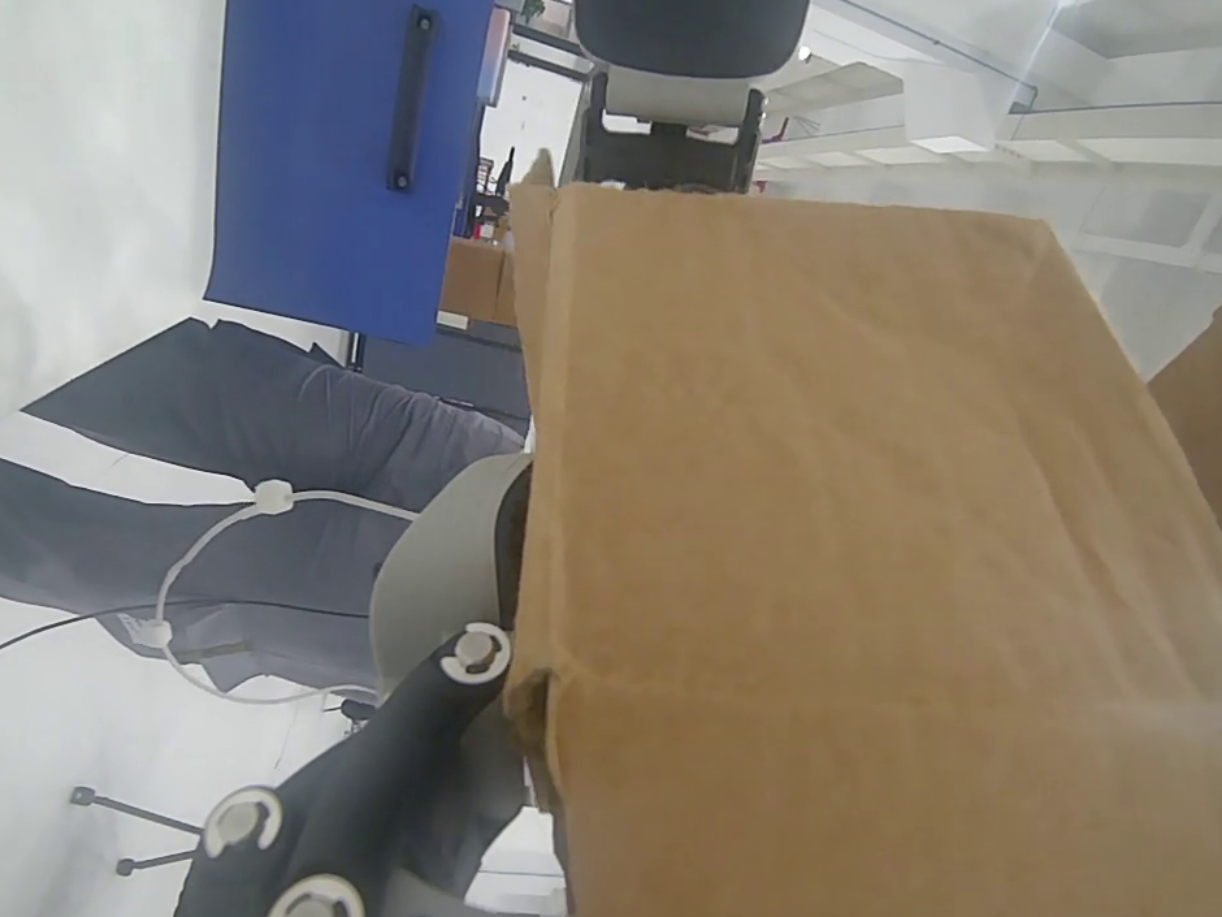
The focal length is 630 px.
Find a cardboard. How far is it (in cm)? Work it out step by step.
Location: (479, 288)
Endpoints: (476, 318), (489, 241)
Span in the image = √((489 - 476)² + (318 - 241)²) = 78 px
Real span ≈ 8.9 cm
Distance = focal length · real span / span in the image = 630 · 8.9 / 78 = 71.9 cm
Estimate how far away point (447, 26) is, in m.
0.493
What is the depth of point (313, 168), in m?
0.514
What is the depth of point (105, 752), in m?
1.891
